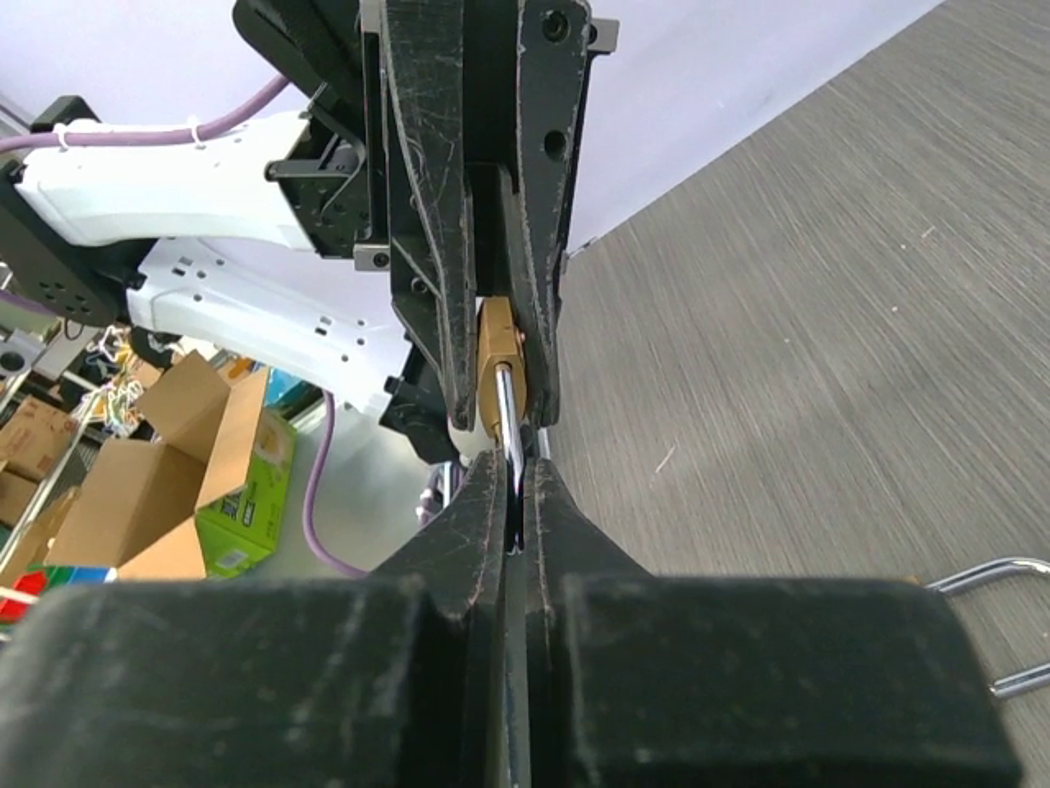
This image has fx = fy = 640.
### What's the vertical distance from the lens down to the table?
around 14.7 inches

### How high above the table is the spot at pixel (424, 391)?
around 5.4 inches

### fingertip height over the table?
around 11.0 inches

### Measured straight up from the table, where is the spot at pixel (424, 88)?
around 13.1 inches

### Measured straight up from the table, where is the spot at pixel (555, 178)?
around 11.5 inches

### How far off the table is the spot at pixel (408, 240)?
around 11.8 inches

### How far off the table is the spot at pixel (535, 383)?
around 10.7 inches

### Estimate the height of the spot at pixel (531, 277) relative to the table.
around 11.2 inches

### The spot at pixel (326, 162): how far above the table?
around 12.2 inches

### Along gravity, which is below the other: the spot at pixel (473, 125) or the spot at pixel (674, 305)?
the spot at pixel (674, 305)

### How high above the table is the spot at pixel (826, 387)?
around 0.0 inches

